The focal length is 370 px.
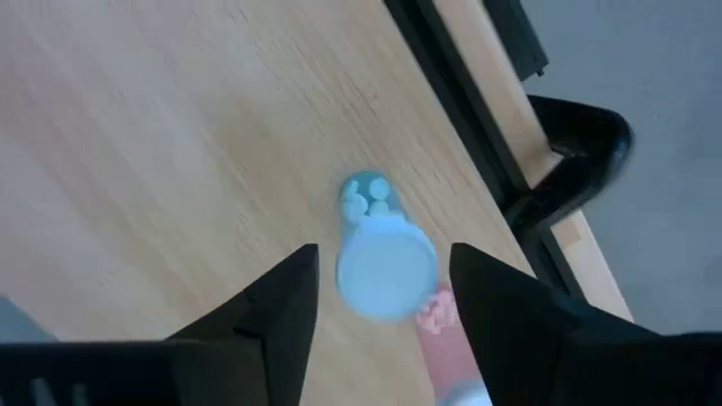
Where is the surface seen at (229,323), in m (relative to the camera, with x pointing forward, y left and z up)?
(0.063, 0.022, -0.021)

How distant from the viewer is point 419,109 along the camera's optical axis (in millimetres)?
142

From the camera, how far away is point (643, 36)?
3.175ft

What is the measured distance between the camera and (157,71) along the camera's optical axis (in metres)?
0.131

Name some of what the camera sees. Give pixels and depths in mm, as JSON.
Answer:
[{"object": "small blue medicine bottle", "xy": [384, 254], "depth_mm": 92}]

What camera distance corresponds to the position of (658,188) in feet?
3.631

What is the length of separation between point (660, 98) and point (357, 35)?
125.3 cm

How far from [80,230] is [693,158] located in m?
1.461

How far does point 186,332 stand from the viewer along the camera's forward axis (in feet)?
0.197

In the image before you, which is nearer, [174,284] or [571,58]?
[174,284]

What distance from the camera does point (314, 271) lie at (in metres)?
0.094

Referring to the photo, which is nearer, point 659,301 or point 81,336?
point 81,336

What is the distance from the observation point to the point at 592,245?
0.219 meters

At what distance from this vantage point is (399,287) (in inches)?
3.75

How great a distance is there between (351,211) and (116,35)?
10.4 cm

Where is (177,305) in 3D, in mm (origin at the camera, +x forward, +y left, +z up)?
(163, 81, -47)

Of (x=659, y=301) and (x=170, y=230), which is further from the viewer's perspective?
(x=659, y=301)
